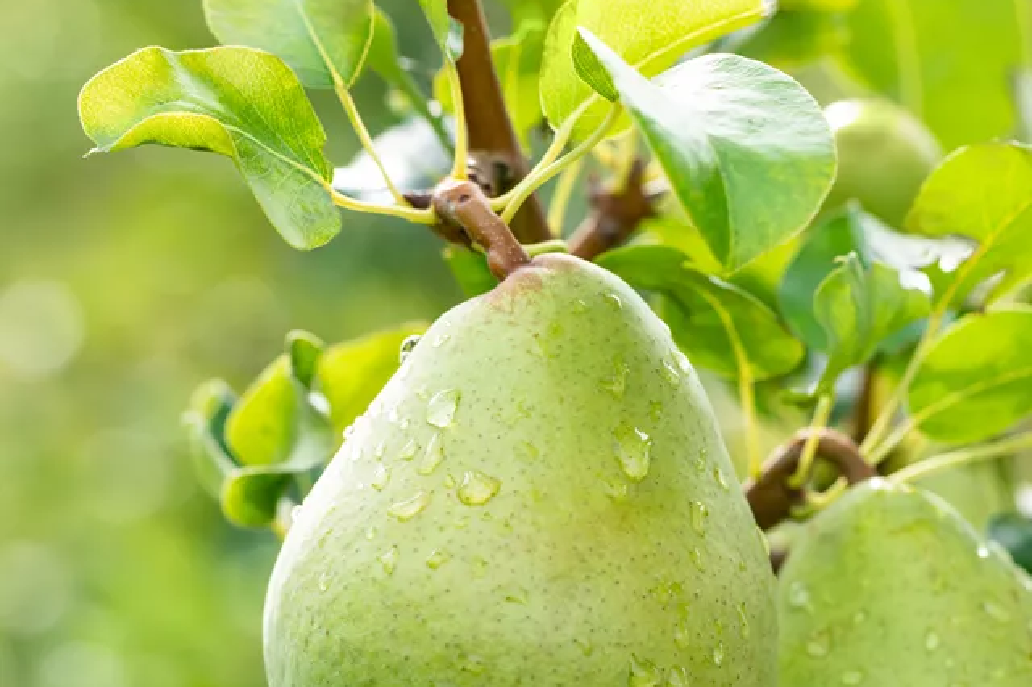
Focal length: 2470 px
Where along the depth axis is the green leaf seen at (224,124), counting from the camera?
around 38.0 centimetres
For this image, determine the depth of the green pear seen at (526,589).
around 36.3 centimetres
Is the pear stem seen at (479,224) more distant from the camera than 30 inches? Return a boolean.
false
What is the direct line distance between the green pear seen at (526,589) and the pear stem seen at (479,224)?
around 6.4 centimetres
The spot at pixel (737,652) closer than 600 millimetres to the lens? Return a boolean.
true
